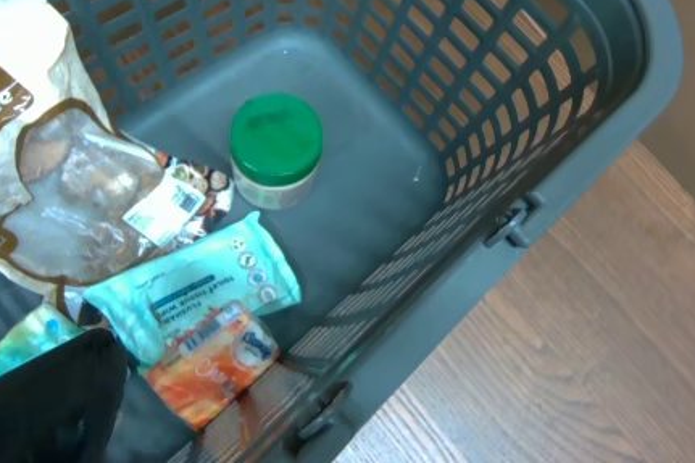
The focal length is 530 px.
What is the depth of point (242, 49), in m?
0.472
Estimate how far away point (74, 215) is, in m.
0.355
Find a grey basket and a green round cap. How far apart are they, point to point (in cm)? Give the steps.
Grey basket: at (444, 8), depth ≈ 39.1 cm
Green round cap: at (276, 141), depth ≈ 37.6 cm
Gap in the image plane ≈ 15.7 cm
Depth gap = 39.1 - 37.6 = 1.5 cm
Distance = √(gap in the image plane² + depth gap²) = √(15.7² + 1.5²) = 15.8 cm
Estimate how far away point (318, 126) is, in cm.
38.6
